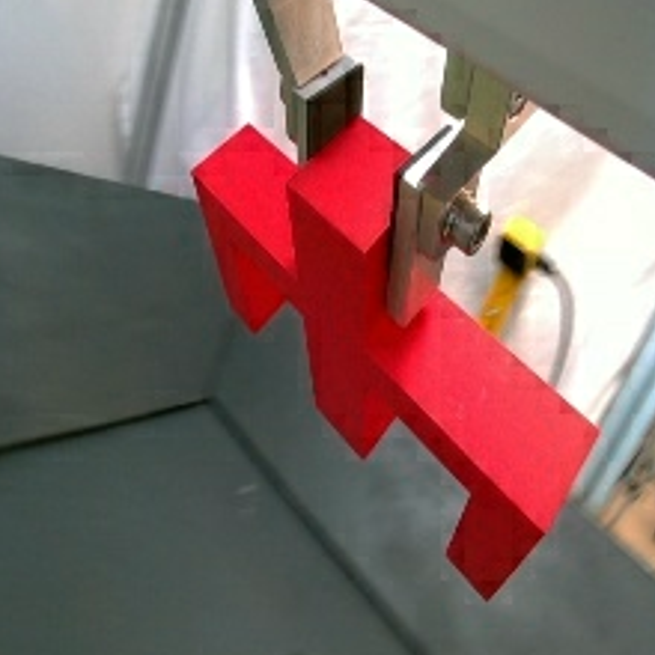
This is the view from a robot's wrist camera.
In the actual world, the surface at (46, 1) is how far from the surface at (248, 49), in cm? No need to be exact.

approx. 36 cm

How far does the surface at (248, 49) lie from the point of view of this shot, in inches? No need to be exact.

approx. 36 in

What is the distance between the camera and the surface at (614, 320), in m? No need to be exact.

approx. 0.58 m

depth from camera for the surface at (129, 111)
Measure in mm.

approx. 1024 mm

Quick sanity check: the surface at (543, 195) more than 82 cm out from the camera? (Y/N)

N

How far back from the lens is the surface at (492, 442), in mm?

approx. 128 mm

